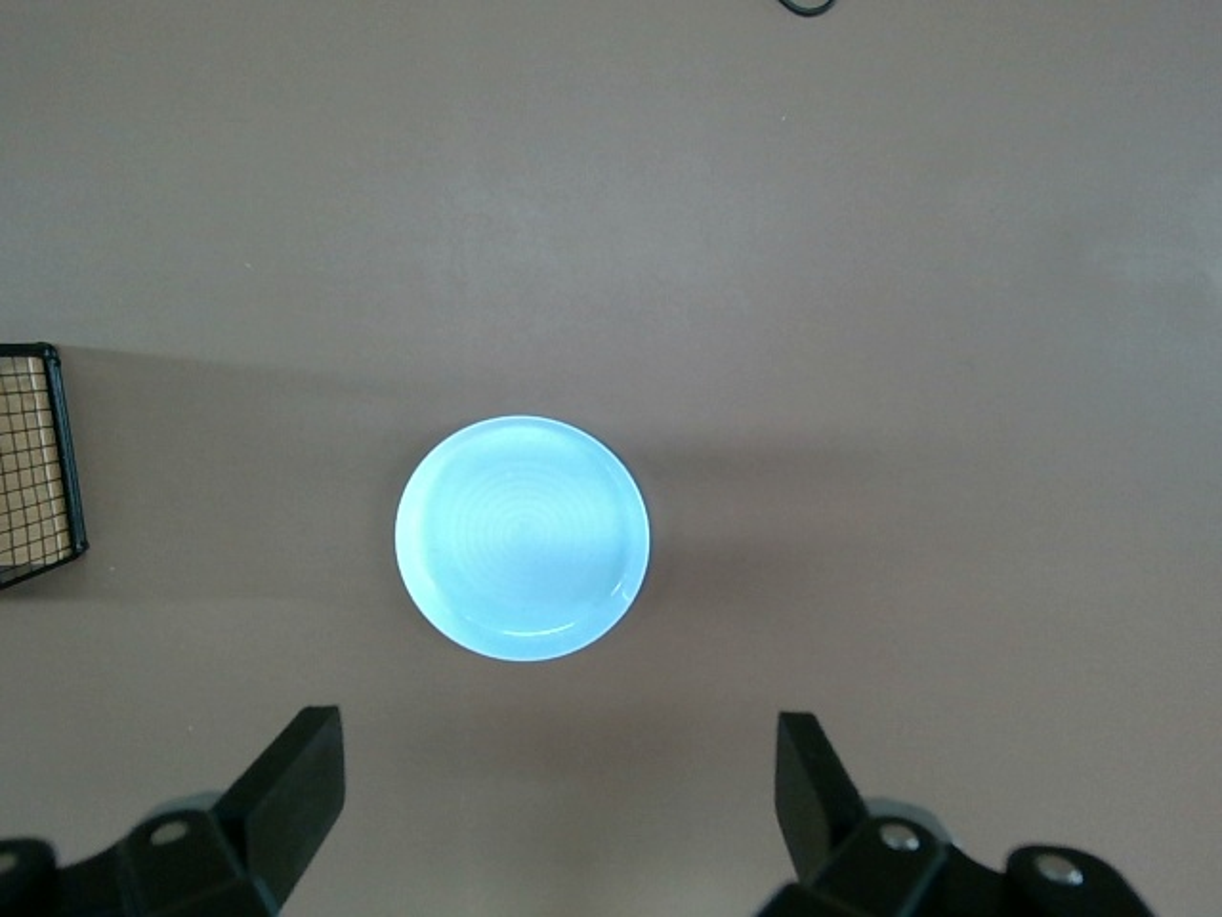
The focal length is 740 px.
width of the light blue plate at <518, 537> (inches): 7.3
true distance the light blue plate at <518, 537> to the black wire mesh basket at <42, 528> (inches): 13.4
